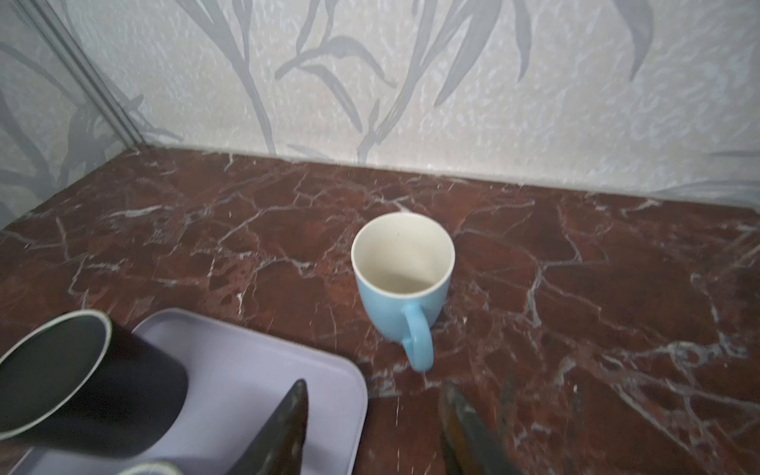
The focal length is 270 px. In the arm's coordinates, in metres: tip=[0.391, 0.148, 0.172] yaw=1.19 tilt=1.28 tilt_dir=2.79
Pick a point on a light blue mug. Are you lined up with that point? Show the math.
Light blue mug: at (402, 249)
Going straight down, the gripper lands at: (392, 474)
Error right in the image: about 0.020 m
Error up in the image: about 0.145 m
Image right, in the arm's axes = (cos(yaw), sin(yaw)) = (cos(1.19), sin(1.19)) = (0.372, 0.928)
Image up, in the arm's axes = (-sin(yaw), cos(yaw)) = (-0.928, 0.372)
Move = error right * image right + error up * image up = 0.020 * (0.372, 0.928) + 0.145 * (-0.928, 0.372) = (-0.127, 0.072) m
New position = tip + move = (0.391, 0.148) + (-0.127, 0.072) = (0.264, 0.220) m
Distance to move = sqrt((-0.127)^2 + 0.072^2) = 0.146 m
Lined up (within 0.02 m)? 0.146 >= 0.02, so no
